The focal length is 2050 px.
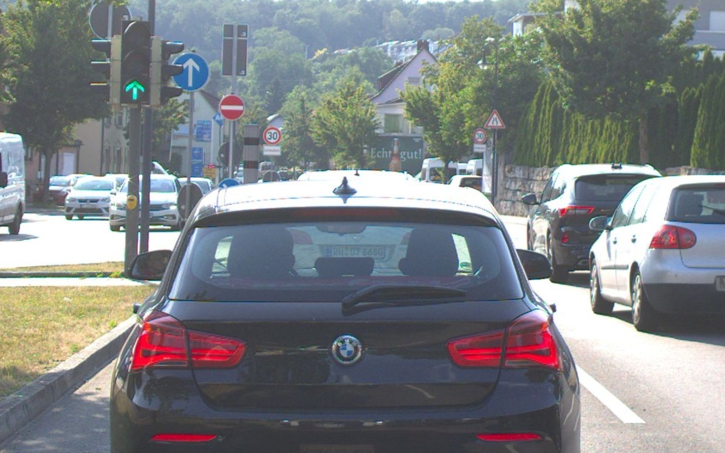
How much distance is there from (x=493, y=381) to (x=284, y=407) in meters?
0.71

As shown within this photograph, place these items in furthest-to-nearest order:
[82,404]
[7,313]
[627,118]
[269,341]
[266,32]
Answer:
[627,118], [266,32], [7,313], [82,404], [269,341]

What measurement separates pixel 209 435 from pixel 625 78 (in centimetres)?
5398

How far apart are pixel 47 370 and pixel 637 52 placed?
47.4m

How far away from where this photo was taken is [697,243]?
59.9 ft

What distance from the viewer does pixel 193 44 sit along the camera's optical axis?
91.4 feet

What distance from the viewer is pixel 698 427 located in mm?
11981

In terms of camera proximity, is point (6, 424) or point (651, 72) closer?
point (6, 424)

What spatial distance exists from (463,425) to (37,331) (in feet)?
34.8

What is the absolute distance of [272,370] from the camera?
23.1 feet

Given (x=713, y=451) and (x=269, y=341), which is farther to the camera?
(x=713, y=451)

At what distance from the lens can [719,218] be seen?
60.1 feet

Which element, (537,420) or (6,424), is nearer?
(537,420)

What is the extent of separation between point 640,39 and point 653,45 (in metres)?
0.61

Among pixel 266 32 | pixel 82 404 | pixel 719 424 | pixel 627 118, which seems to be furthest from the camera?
pixel 627 118

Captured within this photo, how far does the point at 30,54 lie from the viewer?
255ft

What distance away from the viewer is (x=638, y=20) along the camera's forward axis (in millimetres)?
59673

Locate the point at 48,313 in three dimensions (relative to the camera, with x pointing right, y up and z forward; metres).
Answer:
(-2.99, -0.82, 19.54)

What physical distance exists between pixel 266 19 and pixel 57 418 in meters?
37.6

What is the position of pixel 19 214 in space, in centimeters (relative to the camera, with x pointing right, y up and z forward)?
(-793, 28, 4745)

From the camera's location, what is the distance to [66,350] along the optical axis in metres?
15.2

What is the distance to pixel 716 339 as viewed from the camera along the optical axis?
59.7 feet

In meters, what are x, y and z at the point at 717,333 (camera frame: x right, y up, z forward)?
(3.27, -0.98, 18.95)
